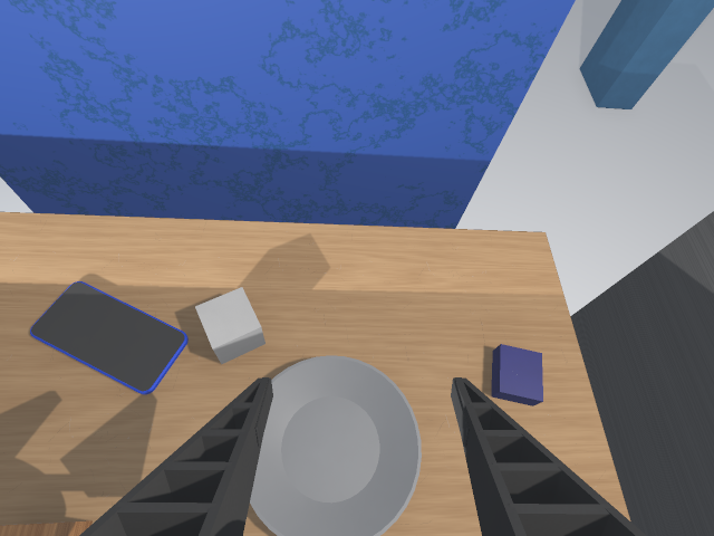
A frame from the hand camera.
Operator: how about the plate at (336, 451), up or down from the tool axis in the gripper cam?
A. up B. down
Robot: B. down
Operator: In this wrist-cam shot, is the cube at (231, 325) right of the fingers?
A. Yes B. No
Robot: B. No
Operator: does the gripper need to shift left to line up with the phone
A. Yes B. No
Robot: A. Yes
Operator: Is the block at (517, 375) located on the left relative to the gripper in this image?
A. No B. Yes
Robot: A. No
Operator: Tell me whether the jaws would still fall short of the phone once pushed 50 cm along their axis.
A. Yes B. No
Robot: B. No
